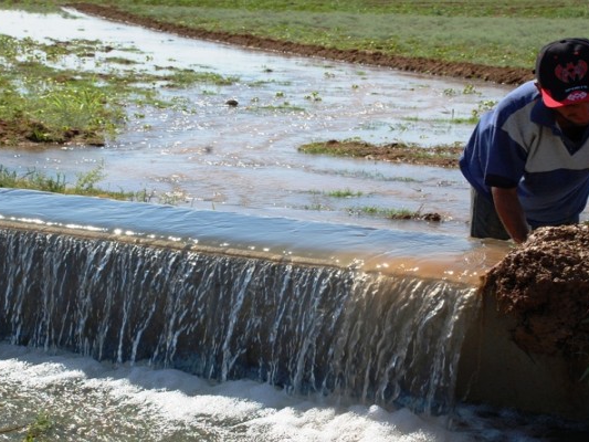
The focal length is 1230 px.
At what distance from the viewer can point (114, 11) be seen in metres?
45.3

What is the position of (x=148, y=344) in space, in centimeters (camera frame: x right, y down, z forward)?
(-74, 63, 627)

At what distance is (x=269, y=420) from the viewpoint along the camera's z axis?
18.1ft

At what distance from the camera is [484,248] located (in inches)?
227

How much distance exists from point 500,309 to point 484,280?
17 centimetres

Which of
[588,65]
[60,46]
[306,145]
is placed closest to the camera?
[588,65]

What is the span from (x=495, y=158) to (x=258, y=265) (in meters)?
1.59

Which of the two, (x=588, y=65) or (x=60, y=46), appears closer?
(x=588, y=65)

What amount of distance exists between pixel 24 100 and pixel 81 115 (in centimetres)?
187

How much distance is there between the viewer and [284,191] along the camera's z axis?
11.7m

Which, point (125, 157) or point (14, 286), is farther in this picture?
point (125, 157)

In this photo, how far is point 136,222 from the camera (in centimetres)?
663

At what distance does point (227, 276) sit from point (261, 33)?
2985cm

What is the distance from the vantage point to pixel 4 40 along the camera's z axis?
30.0m

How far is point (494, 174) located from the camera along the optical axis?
4722 millimetres

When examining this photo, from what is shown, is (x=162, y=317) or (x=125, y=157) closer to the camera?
(x=162, y=317)

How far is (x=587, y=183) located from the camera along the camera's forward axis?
5.30 meters

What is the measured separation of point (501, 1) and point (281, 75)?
2425 cm

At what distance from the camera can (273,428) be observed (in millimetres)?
5441

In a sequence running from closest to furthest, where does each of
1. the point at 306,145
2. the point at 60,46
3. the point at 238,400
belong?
the point at 238,400
the point at 306,145
the point at 60,46

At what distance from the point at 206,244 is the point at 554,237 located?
6.31 feet

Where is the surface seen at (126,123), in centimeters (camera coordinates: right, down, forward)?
(-226, -132, 1656)

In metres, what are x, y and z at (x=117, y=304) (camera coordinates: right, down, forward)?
(-0.91, 0.43, 6.34)
